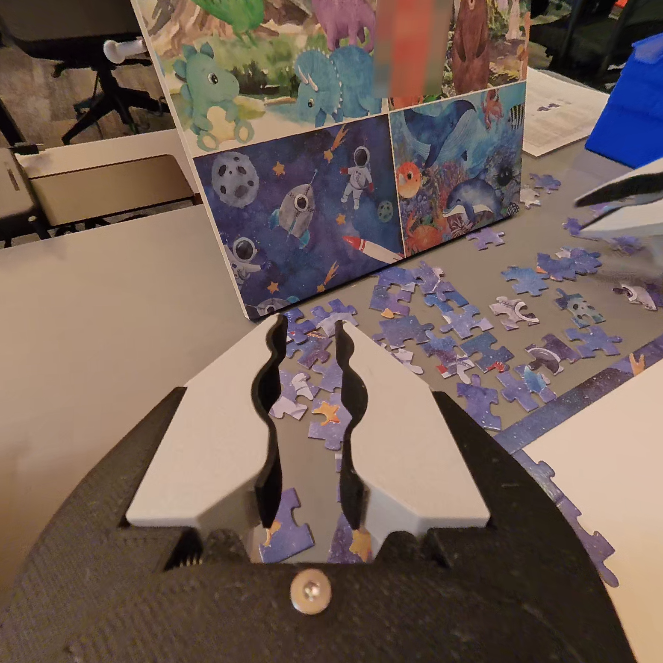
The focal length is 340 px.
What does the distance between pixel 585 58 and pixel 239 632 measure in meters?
2.508

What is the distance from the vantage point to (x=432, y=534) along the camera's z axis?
0.199 ft

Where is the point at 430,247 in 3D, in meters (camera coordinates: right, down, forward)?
(0.094, -0.078, 0.344)

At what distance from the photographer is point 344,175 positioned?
0.279 metres

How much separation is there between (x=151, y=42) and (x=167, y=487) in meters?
0.230

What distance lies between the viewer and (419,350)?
0.269 m

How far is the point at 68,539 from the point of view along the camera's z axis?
0.182 feet

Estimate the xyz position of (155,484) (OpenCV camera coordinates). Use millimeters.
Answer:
(-36, 31, 66)

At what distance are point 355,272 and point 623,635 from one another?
27.8 centimetres

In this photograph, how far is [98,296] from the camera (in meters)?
0.282

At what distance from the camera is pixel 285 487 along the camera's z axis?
0.197 meters

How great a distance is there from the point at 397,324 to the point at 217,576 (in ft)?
0.820

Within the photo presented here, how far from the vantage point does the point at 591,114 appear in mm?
575

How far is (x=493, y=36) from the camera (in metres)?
0.306

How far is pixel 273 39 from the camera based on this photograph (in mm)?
222

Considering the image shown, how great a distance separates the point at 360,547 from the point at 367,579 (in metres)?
0.154

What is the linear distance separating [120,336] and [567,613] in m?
0.289

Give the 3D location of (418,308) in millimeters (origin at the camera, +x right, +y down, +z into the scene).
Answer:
(73, -17, 298)
